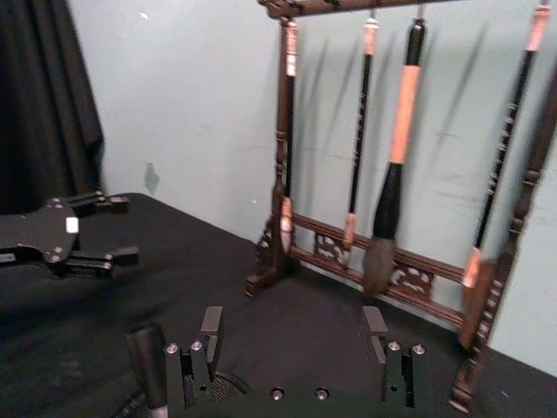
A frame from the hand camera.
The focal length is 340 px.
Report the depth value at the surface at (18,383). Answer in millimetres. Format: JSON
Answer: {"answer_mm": 313}
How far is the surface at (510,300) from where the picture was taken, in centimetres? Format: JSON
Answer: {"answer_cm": 33.9}
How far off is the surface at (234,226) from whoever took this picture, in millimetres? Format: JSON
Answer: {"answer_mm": 616}
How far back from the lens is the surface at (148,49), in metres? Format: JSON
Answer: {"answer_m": 0.654}
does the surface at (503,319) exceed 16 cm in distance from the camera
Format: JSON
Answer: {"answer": true}
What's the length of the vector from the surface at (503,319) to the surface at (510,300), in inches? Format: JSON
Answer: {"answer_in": 0.9}
